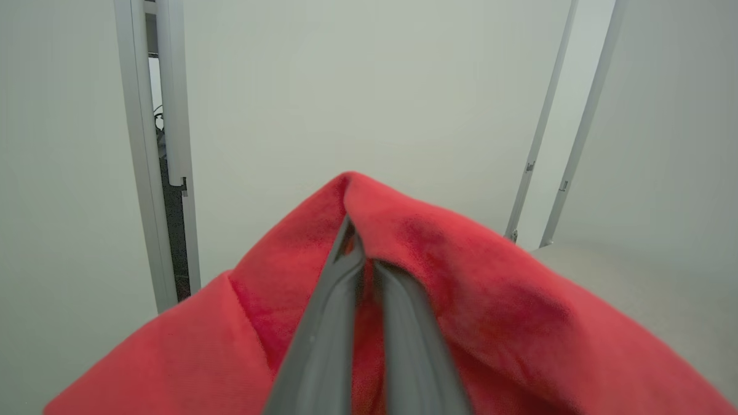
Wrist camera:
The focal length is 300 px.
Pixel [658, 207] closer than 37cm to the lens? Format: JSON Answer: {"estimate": false}
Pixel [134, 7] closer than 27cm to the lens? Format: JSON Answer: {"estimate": false}
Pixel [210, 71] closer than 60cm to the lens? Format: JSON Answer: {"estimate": true}
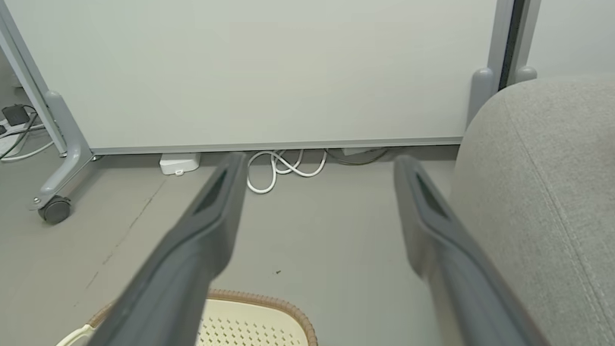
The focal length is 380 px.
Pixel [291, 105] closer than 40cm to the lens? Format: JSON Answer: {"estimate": false}
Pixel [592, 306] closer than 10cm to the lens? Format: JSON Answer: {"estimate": false}
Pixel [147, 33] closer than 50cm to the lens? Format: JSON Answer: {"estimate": false}
